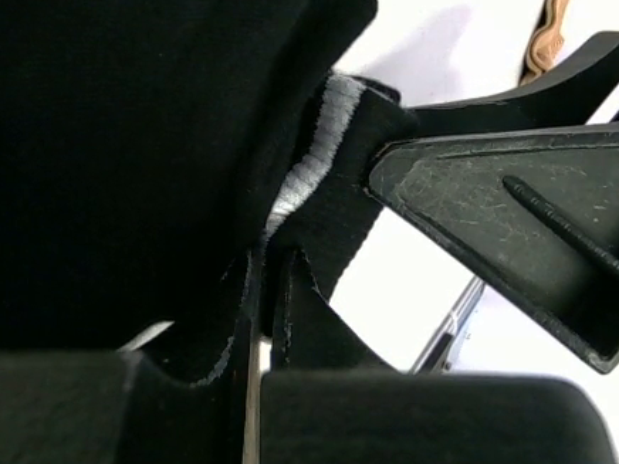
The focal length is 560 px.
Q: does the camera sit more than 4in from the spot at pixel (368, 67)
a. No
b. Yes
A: b. Yes
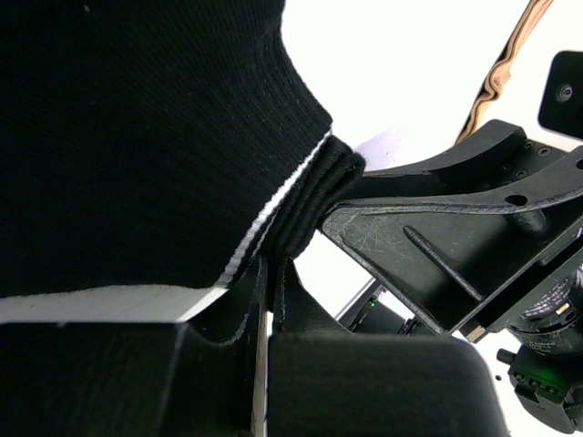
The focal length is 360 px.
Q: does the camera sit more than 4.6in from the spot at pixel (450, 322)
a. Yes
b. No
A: a. Yes
